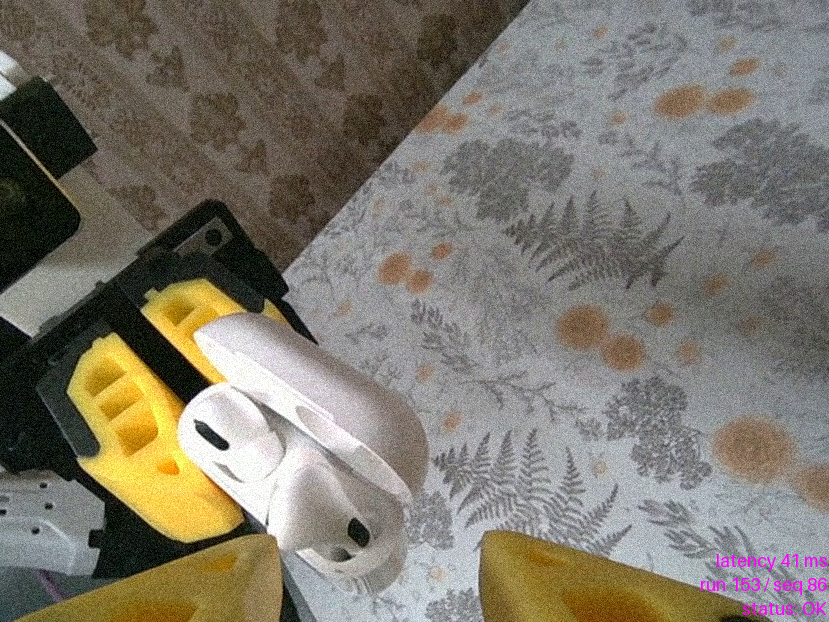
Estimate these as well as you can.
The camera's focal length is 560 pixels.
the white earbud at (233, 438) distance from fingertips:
4.1 cm
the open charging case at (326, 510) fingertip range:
2.0 cm
